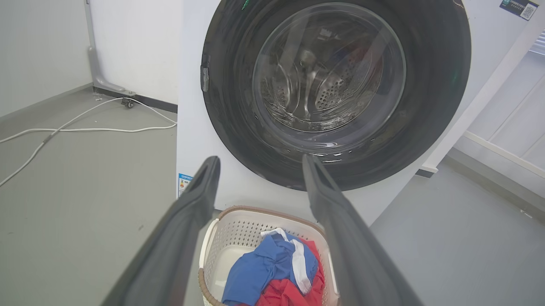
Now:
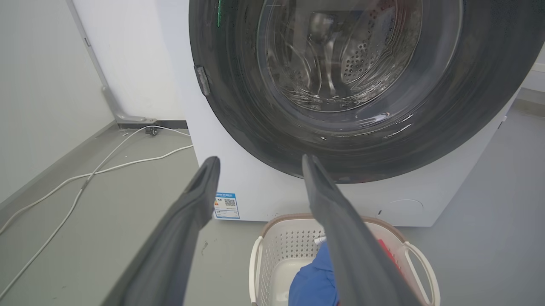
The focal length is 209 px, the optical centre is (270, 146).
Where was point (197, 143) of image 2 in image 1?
[181, 130]
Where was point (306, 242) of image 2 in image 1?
[253, 233]
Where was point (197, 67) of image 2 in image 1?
[204, 67]
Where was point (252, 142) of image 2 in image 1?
[231, 139]
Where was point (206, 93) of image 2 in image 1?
[204, 90]
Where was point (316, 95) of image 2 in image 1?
[291, 113]
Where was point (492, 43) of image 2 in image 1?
[417, 112]
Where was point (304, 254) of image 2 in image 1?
[249, 244]
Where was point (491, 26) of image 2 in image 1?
[419, 101]
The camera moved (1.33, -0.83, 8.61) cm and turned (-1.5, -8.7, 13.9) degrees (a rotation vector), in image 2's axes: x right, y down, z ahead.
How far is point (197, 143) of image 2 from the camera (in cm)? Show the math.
Same point in image 1: (181, 130)
Lens distortion: small
Without the rotation = (181, 130) rotated by (1.5, 8.7, -13.9) degrees = (214, 143)
Parallax in x = 214 − 197 = 17 px
Pixels from centre = 214 − 270 = -56 px
Depth = (focal length × move right − pixels from centre × move ahead) ÷ parallax = (209 × 1.33 − (-56) × 8.61) ÷ 17 = (277.97 − (-482.16)) ÷ 17 = 760.13 ÷ 17 = 44.7 cm
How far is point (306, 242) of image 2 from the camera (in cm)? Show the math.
Same point in image 1: (253, 233)
Lens distortion: small
Without the rotation = (253, 233) rotated by (1.5, 8.7, -13.9) degrees = (305, 225)
Parallax in y = 225 − 242 = -17 px
Pixels from centre = 225 − 146 = 79 px
Depth = (focal length × move down − pixels from centre × move ahead) ÷ parallax = (209 × (-0.83) − 79 × 8.61) ÷ (-17) = (-173.47 − 680.19) ÷ (-17) = -853.66 ÷ (-17) = 50.2 cm
